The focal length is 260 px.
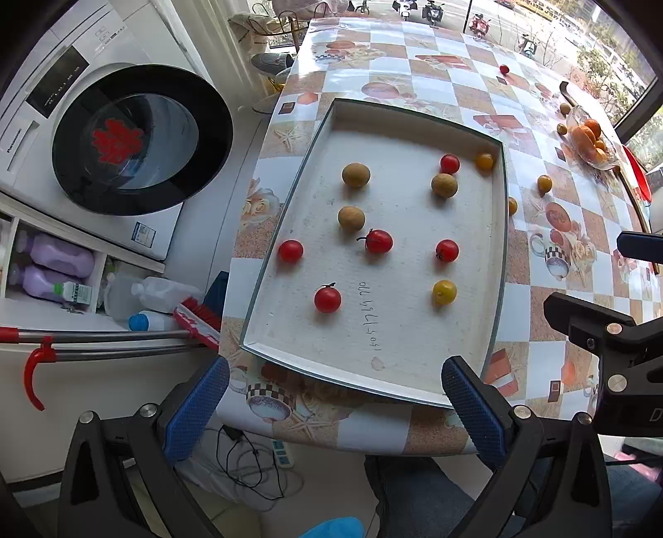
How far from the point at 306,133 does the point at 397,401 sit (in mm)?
313

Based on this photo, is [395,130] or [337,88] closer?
[395,130]

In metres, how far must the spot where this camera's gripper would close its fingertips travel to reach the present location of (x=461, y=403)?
0.07

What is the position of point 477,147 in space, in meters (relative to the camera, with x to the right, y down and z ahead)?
(0.172, -0.162, 0.240)

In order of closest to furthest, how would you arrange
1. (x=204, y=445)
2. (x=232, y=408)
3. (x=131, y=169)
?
(x=232, y=408), (x=131, y=169), (x=204, y=445)

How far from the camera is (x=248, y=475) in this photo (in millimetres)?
696

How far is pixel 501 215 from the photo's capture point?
0.21m

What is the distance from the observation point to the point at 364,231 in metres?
0.24

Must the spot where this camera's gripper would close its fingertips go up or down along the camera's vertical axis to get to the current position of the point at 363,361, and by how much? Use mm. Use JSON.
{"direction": "down", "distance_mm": 35}

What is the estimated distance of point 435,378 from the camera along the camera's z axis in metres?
0.21

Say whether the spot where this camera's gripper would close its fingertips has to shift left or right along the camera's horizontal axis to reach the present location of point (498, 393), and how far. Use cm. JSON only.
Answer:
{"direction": "right", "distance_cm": 6.0}

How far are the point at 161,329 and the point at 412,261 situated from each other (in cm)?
72.5

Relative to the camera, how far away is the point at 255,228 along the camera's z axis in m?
0.26

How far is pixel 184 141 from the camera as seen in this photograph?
0.53 meters

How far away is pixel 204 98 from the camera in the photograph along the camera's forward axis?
375 millimetres

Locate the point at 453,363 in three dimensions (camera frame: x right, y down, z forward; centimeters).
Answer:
(5.2, 3.5, 9.8)

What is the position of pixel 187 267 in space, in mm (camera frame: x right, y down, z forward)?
(-557, -60, 854)

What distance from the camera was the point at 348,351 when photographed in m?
0.22

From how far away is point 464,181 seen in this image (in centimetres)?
24.4

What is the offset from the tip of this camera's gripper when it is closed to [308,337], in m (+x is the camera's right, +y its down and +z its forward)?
(-0.023, 0.015, 0.098)

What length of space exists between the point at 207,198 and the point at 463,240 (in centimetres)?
96.3

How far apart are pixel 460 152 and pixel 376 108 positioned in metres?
0.11

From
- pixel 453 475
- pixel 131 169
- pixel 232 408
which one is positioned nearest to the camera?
pixel 232 408

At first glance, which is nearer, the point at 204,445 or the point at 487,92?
the point at 487,92

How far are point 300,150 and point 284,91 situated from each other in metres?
0.14

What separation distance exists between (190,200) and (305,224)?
2.954 ft
